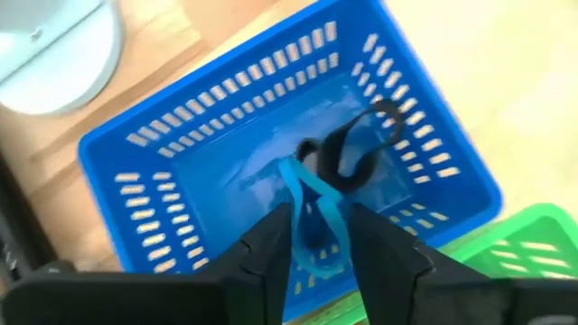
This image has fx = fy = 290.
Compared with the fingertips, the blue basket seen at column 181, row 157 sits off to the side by 8cm to the left.
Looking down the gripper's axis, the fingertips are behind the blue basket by 8cm.
